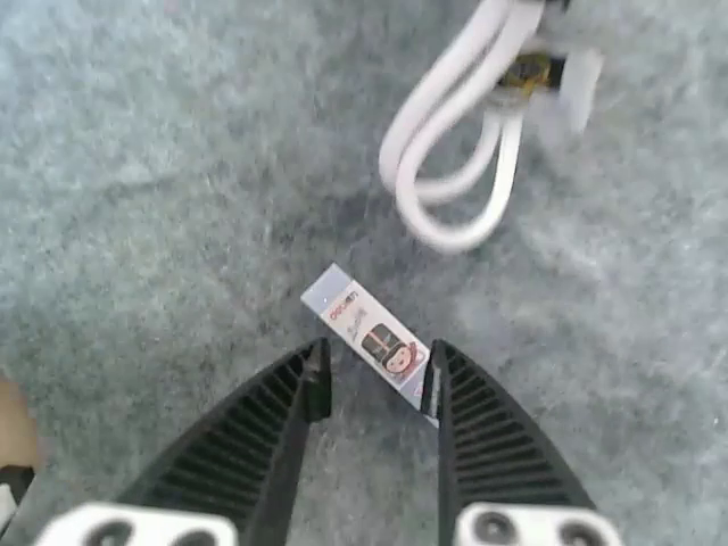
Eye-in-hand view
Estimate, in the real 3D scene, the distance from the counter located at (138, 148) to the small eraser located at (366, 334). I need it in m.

Approximately 0.106 metres.

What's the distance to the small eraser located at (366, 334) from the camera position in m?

Approximately 0.169 metres.

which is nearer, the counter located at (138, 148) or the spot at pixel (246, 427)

The spot at pixel (246, 427).

